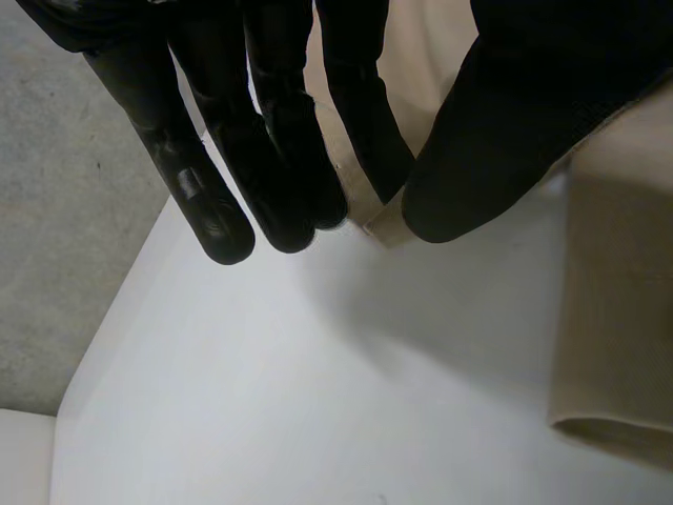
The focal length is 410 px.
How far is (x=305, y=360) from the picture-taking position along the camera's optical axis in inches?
8.21

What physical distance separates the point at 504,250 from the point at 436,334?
0.131 ft

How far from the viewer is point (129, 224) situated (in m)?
0.598

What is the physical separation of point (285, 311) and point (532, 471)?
0.155 meters

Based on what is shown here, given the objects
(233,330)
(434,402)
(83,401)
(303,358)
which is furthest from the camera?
(83,401)

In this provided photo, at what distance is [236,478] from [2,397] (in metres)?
0.554

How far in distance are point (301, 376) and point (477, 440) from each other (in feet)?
0.323

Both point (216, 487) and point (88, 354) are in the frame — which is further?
point (88, 354)

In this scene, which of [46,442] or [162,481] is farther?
[46,442]

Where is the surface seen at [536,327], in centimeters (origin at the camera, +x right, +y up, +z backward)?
(6.3, -2.3, -13.1)

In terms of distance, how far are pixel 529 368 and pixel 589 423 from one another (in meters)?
0.022

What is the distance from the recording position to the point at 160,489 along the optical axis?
10.18 inches

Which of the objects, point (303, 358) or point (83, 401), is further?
point (83, 401)

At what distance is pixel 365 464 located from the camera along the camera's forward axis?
15.6 cm

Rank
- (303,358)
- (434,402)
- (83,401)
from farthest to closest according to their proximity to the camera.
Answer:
1. (83,401)
2. (303,358)
3. (434,402)

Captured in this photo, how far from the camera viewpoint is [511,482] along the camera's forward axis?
4.61 inches

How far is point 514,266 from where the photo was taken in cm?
14.6

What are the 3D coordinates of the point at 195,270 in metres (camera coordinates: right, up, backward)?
(-0.134, -0.014, -0.387)

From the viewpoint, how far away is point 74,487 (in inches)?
15.17

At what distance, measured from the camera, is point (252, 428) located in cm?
21.5

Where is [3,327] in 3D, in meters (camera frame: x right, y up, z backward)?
(-0.449, -0.096, -0.550)

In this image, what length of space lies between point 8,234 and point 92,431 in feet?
0.960

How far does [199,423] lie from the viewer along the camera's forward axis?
25.8 centimetres
